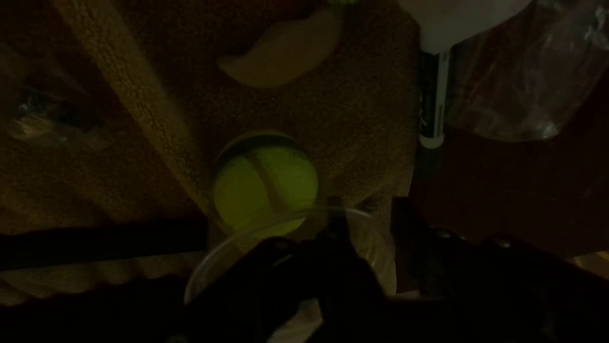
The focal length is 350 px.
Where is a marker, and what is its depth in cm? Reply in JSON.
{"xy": [434, 95], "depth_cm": 21.4}
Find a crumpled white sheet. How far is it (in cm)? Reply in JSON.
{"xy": [461, 22], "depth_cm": 16.2}
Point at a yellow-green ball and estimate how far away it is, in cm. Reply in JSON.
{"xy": [266, 186], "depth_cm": 19.2}
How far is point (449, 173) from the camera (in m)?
0.295
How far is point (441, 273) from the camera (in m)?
0.110
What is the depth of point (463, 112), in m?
0.220
